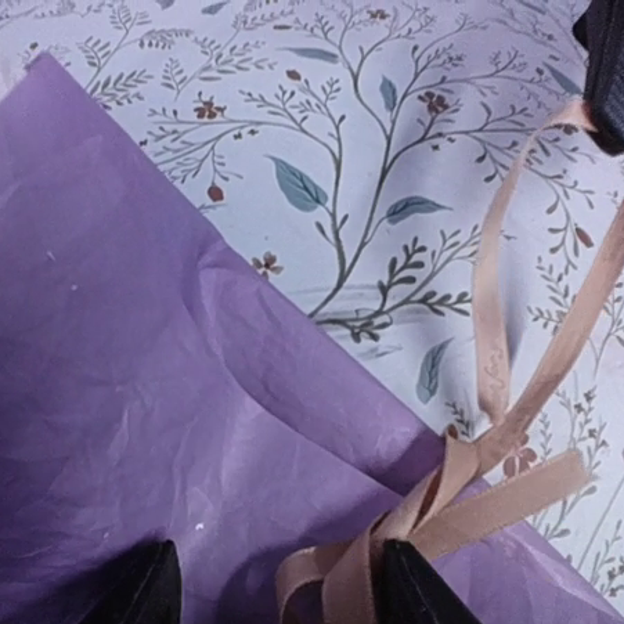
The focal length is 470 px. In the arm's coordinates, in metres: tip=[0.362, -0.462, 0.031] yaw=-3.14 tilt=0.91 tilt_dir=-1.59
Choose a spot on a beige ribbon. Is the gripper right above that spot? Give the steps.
Beige ribbon: pixel (437, 525)
Going straight down, the gripper lands at: (279, 563)
Error right in the image: about 0.038 m
Error up in the image: about 0.007 m
Image right, in the arm's axes = (cos(yaw), sin(yaw)) = (cos(-3.14), sin(-3.14)) = (-1.000, -0.002)
Image up, in the arm's axes = (-sin(yaw), cos(yaw)) = (0.002, -1.000)
Move = error right * image right + error up * image up = 0.038 * (-1.000, -0.002) + 0.007 * (0.002, -1.000) = (-0.038, -0.007) m
New position = tip + move = (0.362, -0.462) + (-0.038, -0.007) = (0.324, -0.469) m
Distance to move = sqrt((-0.038)^2 + (-0.007)^2) = 0.039 m
Lined up (within 0.02 m)? 0.039 >= 0.02, so no
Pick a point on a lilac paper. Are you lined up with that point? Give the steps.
Lilac paper: pixel (158, 411)
Going straight down, the gripper lands at: (279, 563)
Error right in the image: about -0.027 m
Error up in the image: about 0.032 m
Image right, in the arm's axes = (cos(yaw), sin(yaw)) = (cos(-3.14), sin(-3.14)) = (-1.000, -0.002)
Image up, in the arm's axes = (-sin(yaw), cos(yaw)) = (0.002, -1.000)
Move = error right * image right + error up * image up = -0.027 * (-1.000, -0.002) + 0.032 * (0.002, -1.000) = (0.027, -0.032) m
New position = tip + move = (0.362, -0.462) + (0.027, -0.032) = (0.389, -0.494) m
Distance to move = sqrt(0.027^2 + (-0.032)^2) = 0.042 m
Lined up (within 0.02 m)? 0.042 >= 0.02, so no
